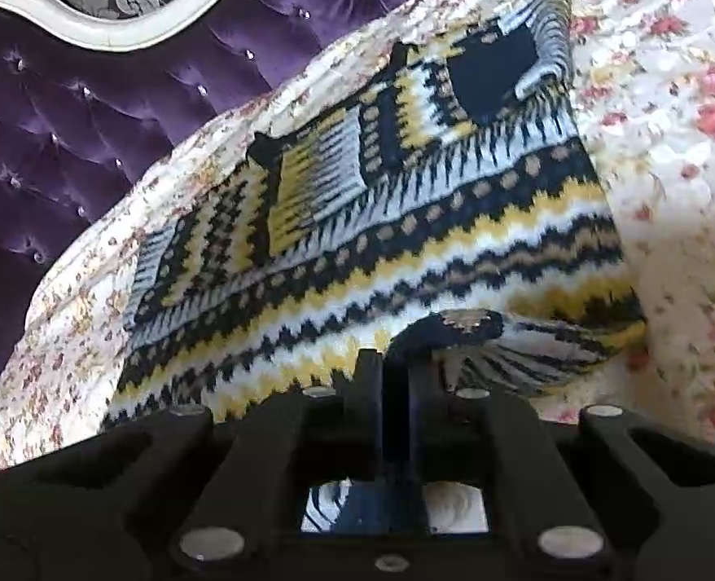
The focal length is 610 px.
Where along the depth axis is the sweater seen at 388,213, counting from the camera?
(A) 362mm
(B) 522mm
A
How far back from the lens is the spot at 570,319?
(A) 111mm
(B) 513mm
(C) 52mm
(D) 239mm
D
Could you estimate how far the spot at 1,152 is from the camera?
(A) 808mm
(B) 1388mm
A
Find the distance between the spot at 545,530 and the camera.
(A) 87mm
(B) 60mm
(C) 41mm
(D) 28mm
B
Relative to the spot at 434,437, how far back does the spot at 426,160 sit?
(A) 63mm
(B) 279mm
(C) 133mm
B
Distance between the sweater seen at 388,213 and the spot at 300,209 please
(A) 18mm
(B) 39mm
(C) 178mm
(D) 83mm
D
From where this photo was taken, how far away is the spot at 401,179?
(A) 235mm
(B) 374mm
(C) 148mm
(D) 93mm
B
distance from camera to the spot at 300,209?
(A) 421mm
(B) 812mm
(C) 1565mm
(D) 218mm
A
